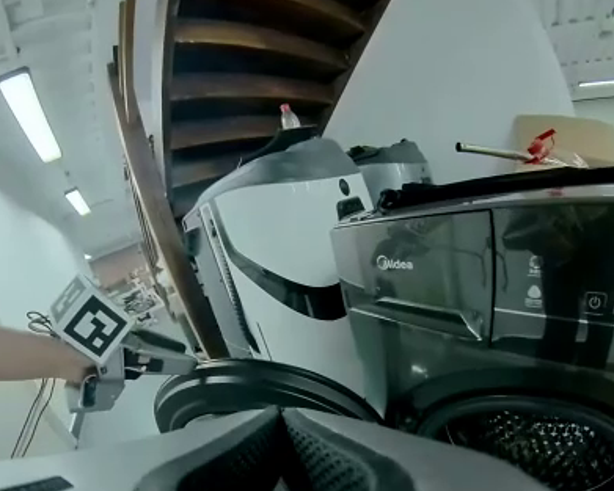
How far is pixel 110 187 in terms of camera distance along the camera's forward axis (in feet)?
10.46

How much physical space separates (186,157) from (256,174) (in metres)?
1.06

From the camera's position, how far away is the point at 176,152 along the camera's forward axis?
1278 millimetres

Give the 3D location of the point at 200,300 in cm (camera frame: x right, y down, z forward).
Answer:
(-72.1, 35.9, 147.7)

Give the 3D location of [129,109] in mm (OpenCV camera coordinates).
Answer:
(-1074, -917, 1207)

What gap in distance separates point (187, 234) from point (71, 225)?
465.1cm

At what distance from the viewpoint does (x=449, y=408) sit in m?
0.25

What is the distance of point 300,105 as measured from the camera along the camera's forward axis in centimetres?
167.3

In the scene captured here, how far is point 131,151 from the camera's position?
4.140ft

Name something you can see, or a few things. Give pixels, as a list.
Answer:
- door (259, 392)

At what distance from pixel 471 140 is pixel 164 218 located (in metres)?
1.95

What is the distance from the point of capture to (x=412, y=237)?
0.784 feet

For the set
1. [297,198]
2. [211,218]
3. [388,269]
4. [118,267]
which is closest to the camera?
[388,269]

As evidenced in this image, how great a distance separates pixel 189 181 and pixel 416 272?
61.08 inches

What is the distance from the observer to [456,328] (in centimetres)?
22.0

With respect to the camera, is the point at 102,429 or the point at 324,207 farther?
the point at 102,429

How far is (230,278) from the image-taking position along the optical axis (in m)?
0.77

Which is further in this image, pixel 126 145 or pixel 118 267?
pixel 118 267
